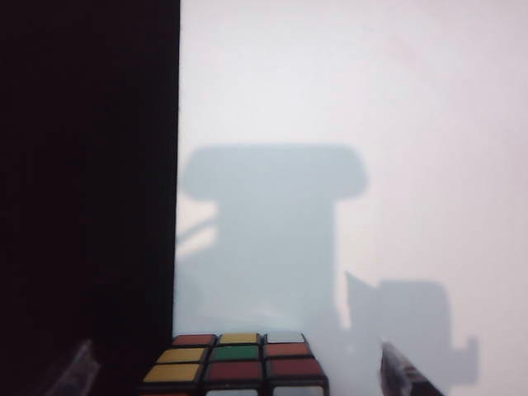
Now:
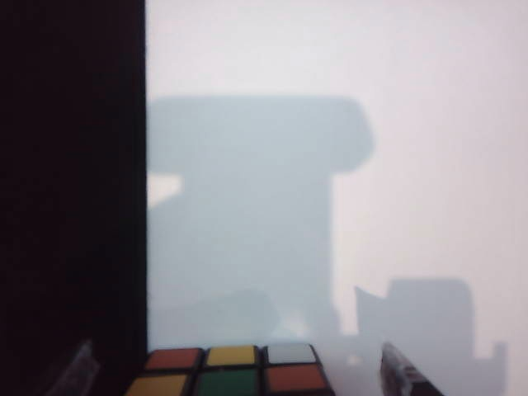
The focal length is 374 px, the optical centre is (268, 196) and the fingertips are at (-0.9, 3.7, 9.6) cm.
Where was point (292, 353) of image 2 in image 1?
[287, 337]
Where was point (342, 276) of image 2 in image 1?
[341, 278]
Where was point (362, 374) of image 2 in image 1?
[352, 361]
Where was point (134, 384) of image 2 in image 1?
[160, 357]
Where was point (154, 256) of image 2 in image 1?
[181, 261]
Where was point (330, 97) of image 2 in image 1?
[328, 144]
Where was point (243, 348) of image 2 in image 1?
[248, 334]
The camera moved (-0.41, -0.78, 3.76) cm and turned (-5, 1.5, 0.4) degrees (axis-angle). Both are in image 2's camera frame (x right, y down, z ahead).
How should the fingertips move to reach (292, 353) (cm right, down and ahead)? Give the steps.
Match in image 1: (287, 337)
Lens distortion: small
Corrected for the turn = (287, 337) rotated by (5, -1.5, -0.4) degrees = (278, 301)
Disparity in y = 301 - 353 = -52 px
Pixels from centre = 301 - 196 = 105 px
Depth = (focal length · move down - pixels from centre · move ahead) / disparity = (374 · (-0.78) - 105 · 3.76) / (-52) = (-291.72 - 394.8) / (-52) = -686.52 / (-52) = 13.2 cm
Right of the camera = (x - centre x) · depth / focal length = (292 - 268) · 13.2 / 374 = 0.8 cm
Down from the camera = (y - centre y) · depth / focal length = (353 - 196) · 13.2 / 374 = 5.5 cm
Offset = (right, down, depth) - fingertips = (0.8, 5.5, 13.2) - (-0.9, 3.7, 9.6) = (1.7, 1.8, 3.6) cm
Between the fingers? no
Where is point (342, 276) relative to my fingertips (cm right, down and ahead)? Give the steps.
Match in image 1: (341, 278)
Lens distortion: small
Corrected for the turn = (341, 278) rotated by (5, -1.5, -0.4) degrees = (330, 244)
Disparity in y = 244 - 276 = -32 px
Pixels from centre = 244 - 196 = 48 px
Depth = (focal length · move down - pixels from centre · move ahead) / disparity = (374 · (-0.78) - 48 · 3.76) / (-32) = (-291.72 - 180.48) / (-32) = -472.2 / (-32) = 14.8 cm
Right of the camera = (x - centre x) · depth / focal length = (342 - 268) · 14.8 / 374 = 2.9 cm
Down from the camera = (y - centre y) · depth / focal length = (276 - 196) · 14.8 / 374 = 3.2 cm
Offset = (right, down, depth) - fingertips = (2.9, 3.2, 14.8) - (-0.9, 3.7, 9.6) = (3.8, -0.5, 5.2) cm
Between the fingers? no
